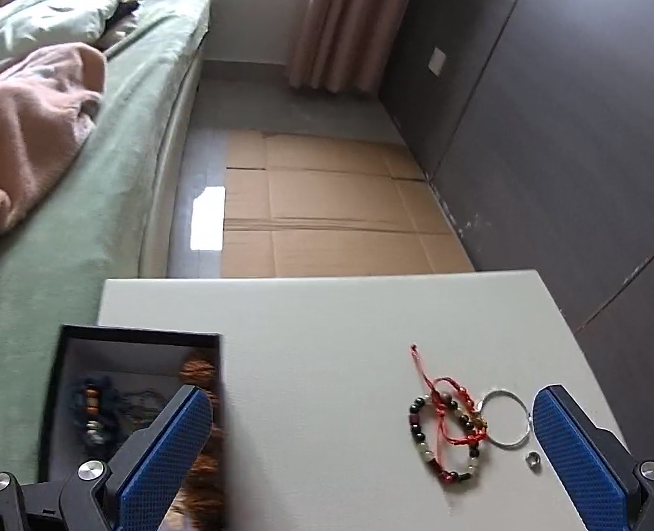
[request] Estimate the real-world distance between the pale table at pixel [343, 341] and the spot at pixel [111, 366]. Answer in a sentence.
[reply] I'd say 17.4 cm.
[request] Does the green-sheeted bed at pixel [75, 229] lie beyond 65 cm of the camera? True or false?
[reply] false
